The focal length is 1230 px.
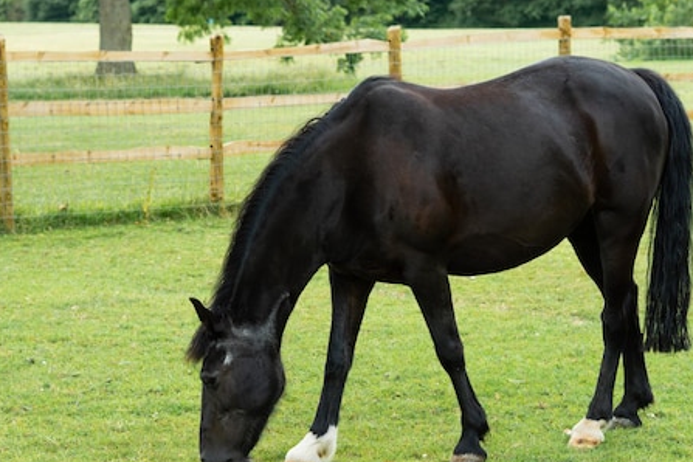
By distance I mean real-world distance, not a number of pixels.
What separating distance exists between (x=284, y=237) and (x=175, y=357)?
2.30 meters

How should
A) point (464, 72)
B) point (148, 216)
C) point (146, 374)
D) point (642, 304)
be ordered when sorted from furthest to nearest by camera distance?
point (464, 72) → point (148, 216) → point (642, 304) → point (146, 374)

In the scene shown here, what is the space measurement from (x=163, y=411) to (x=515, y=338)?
93.7 inches

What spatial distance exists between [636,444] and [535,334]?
215 cm

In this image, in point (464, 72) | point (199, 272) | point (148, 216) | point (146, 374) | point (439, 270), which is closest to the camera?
point (439, 270)

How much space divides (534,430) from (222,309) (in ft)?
5.48

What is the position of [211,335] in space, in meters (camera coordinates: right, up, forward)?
(-0.54, -0.42, 4.96)

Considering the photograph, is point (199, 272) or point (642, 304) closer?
point (642, 304)

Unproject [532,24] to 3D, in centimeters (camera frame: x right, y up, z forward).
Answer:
(939, 1044, 6276)

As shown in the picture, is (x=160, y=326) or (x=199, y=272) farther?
(x=199, y=272)

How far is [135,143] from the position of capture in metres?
18.3

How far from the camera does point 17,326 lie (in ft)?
26.2

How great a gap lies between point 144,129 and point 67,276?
11.1m

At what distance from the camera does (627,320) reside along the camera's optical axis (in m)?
5.79

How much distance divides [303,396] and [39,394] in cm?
138

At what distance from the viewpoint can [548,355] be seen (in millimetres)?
7044

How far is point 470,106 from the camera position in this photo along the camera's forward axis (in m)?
5.52

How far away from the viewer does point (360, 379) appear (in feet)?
22.0

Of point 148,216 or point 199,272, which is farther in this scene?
point 148,216

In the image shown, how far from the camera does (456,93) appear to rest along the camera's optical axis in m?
5.59

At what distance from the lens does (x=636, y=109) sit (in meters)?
5.69

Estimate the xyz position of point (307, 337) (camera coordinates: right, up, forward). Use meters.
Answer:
(-0.24, -0.66, 7.71)

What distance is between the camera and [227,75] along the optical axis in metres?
20.4
